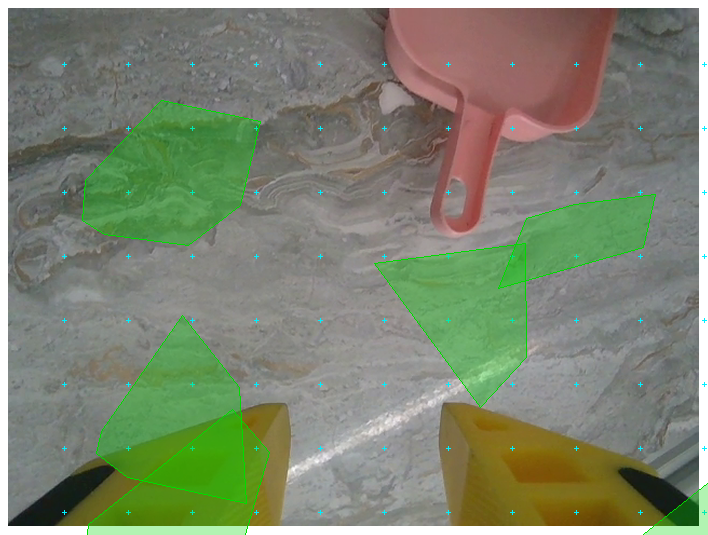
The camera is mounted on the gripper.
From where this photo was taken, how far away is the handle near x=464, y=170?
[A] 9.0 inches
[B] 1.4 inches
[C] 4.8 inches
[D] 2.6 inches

[A] 9.0 inches

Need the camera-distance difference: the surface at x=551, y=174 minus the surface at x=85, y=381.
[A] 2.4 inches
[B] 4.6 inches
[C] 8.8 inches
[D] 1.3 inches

[A] 2.4 inches

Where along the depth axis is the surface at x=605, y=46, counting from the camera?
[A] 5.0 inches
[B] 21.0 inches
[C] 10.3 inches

[C] 10.3 inches

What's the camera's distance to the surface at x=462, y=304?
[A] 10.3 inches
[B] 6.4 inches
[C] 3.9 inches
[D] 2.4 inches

[A] 10.3 inches

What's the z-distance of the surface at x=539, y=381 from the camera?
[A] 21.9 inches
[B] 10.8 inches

[B] 10.8 inches

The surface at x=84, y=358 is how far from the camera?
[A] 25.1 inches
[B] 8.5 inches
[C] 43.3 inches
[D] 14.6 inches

[B] 8.5 inches

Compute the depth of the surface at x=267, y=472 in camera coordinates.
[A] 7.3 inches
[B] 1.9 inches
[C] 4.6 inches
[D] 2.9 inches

[D] 2.9 inches

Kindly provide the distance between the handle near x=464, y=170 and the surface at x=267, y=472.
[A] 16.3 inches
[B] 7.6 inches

[B] 7.6 inches

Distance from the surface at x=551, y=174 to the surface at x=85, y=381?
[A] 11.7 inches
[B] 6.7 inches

[A] 11.7 inches

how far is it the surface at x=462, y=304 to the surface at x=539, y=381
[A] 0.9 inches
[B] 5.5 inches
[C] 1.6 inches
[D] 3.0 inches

[D] 3.0 inches

